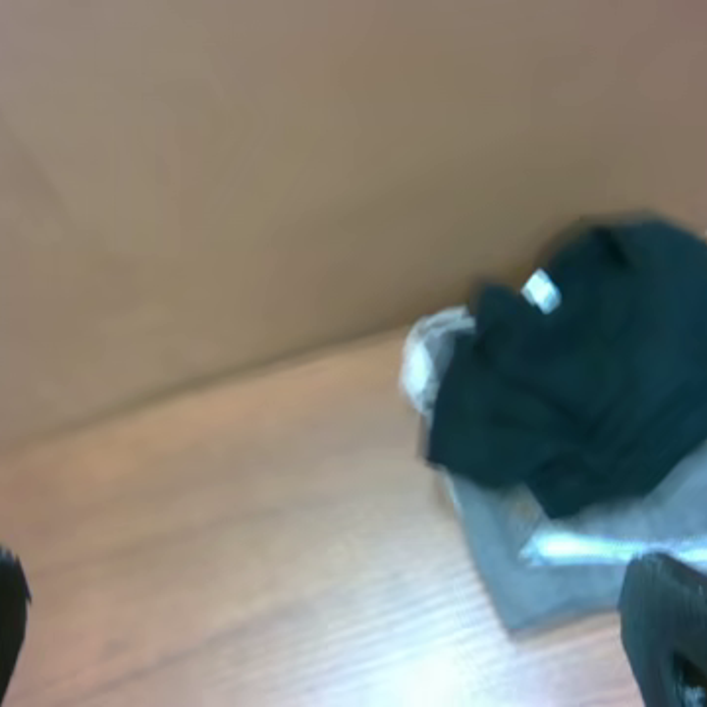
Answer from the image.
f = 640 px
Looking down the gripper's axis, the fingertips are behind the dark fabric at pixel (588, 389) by 359 mm.
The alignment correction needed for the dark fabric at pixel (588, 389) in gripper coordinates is 200 mm to the right and 158 mm down.
